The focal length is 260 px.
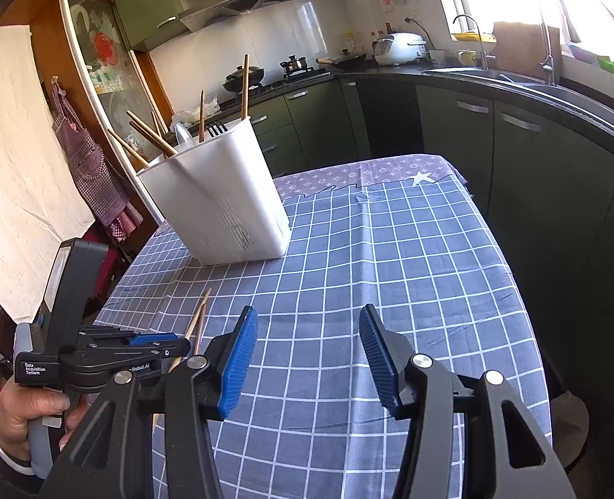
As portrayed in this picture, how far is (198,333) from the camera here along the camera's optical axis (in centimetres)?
24.3

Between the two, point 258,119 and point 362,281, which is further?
point 258,119

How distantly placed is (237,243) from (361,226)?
0.145m

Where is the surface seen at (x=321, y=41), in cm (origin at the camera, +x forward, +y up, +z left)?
(165.9, 177.6, -12.6)

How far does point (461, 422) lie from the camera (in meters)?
0.120

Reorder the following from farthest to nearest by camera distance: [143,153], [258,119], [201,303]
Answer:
[258,119] → [143,153] → [201,303]

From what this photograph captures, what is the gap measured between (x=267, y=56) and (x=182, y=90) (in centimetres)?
76.1

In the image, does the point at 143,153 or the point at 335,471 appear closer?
the point at 335,471

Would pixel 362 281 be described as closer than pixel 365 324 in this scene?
No

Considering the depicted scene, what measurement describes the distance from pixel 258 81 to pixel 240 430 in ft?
6.453

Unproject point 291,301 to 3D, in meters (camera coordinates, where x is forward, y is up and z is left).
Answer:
(0.248, -0.050, 0.015)

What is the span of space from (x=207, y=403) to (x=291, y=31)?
7.869 ft

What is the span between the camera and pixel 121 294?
1.180 feet

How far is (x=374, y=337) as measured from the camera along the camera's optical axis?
0.095 m

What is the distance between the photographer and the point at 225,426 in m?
0.166

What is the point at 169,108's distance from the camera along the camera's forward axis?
168.9 cm

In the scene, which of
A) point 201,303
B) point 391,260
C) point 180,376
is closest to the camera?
point 180,376

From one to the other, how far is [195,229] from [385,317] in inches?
9.11

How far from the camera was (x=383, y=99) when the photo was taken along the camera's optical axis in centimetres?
107.1

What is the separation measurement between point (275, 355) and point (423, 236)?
0.192 m

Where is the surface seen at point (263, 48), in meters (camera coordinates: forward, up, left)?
(1.619, 1.657, 0.352)

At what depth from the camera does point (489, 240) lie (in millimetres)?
221

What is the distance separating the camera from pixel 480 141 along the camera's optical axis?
1.983ft
